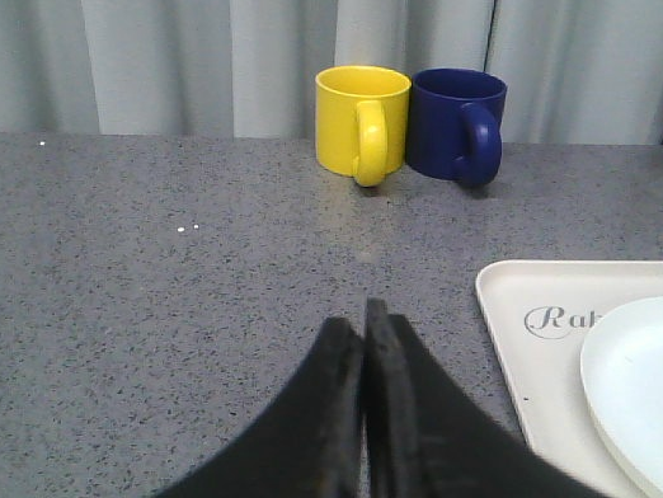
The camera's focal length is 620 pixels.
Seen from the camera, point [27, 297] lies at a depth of 428 mm.
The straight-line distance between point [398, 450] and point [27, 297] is 403 mm.
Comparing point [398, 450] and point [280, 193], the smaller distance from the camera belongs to point [398, 450].
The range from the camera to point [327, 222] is 513 mm.
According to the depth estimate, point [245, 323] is 407 mm from the camera.
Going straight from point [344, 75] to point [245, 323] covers 303 mm.
